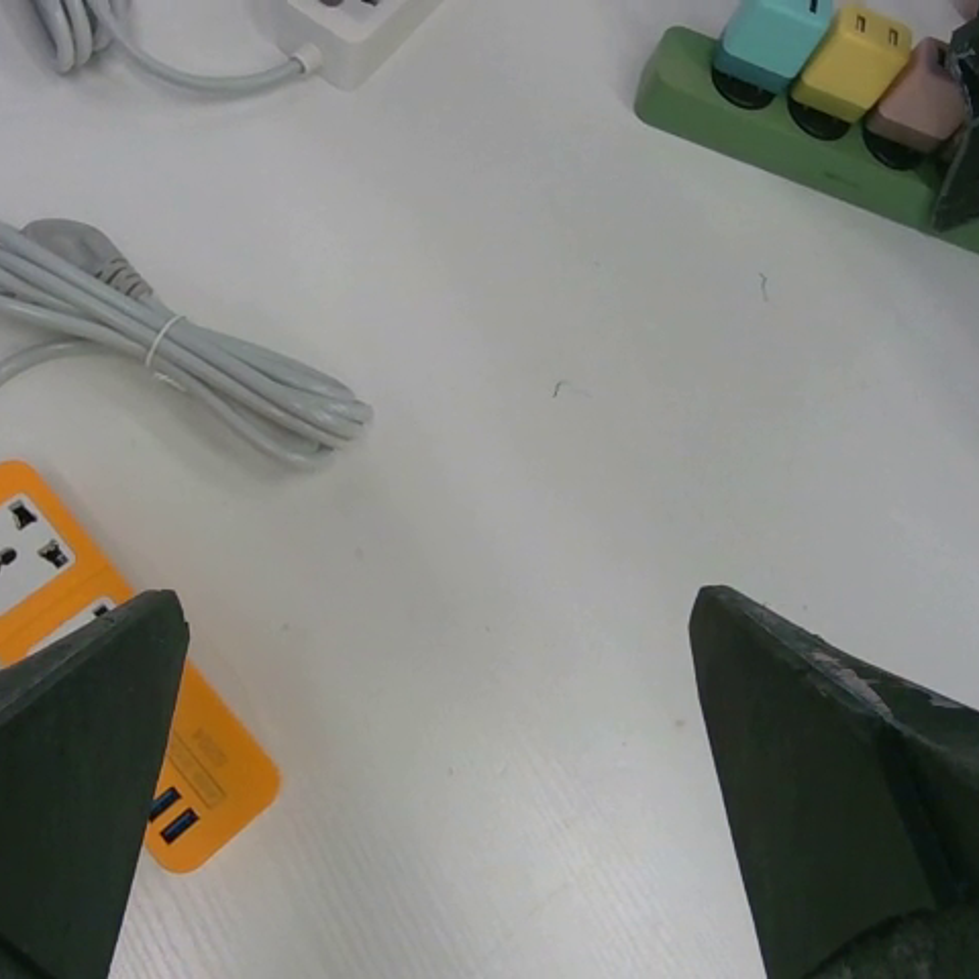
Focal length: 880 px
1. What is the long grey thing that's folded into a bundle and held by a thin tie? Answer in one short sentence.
It is a bundled power cable.
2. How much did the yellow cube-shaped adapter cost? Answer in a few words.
Can't tell from the photo.
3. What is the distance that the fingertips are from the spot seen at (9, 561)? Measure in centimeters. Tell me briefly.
22.4 cm away.
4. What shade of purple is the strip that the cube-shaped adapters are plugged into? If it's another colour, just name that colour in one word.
Green
